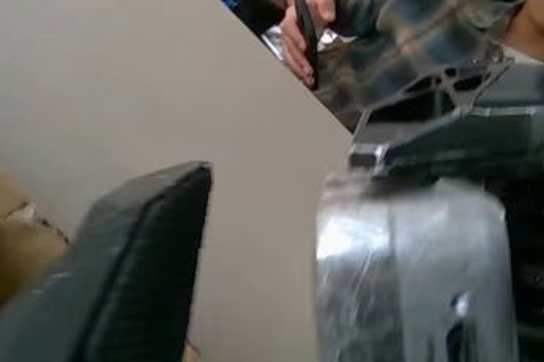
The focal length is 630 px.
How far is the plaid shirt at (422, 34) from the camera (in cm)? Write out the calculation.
Actual size ≈ 29.6 cm
Endpoints: (331, 44), (506, 25)
Size in pixels = sqrt((506 - 331)^2 + (44 - 25)^2) = 176 px
Distance from the camera = focal length * actual size / size in pixels = 630 * 29.6 / 176 = 106.0 cm
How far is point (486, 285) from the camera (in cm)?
9.0
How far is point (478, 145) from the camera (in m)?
0.107
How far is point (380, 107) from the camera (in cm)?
11.8
